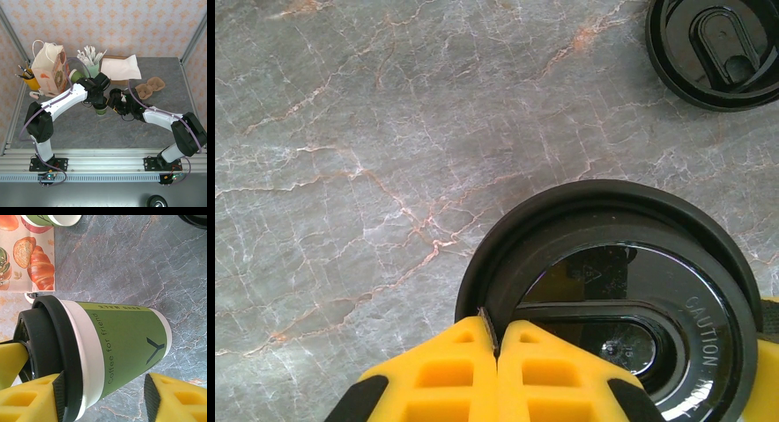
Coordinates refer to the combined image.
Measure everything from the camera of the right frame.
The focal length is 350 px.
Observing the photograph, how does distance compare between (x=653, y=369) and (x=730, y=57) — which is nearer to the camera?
(x=653, y=369)

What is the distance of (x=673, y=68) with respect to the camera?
0.179 metres

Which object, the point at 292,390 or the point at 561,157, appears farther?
the point at 292,390

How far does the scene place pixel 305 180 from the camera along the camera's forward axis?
21.5cm

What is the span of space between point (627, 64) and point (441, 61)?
4.32 inches

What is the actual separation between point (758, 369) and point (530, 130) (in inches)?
6.12

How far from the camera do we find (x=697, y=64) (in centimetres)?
19.7

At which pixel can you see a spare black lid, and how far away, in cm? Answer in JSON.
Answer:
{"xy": [717, 48], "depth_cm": 19.3}

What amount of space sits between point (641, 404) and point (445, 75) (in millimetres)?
194

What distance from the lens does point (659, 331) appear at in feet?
0.321

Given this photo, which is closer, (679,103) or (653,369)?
(653,369)

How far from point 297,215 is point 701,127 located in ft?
0.834

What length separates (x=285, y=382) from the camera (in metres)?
0.231

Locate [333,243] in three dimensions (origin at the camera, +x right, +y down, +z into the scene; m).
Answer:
(-0.101, 0.020, 0.219)

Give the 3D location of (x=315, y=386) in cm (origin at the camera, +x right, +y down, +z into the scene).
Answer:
(-11.9, 11.8, 23.1)

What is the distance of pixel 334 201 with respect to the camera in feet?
0.709

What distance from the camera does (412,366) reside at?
0.068m

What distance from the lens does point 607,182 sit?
3.92 inches
